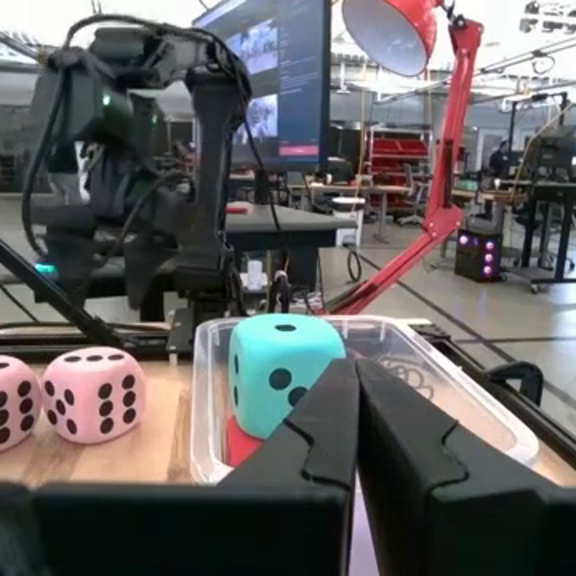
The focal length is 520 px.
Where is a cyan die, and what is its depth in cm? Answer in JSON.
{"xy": [284, 344], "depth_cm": 38.3}
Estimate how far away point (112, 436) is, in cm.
54.0
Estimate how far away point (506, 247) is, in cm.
514.2
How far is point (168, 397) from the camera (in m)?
0.64
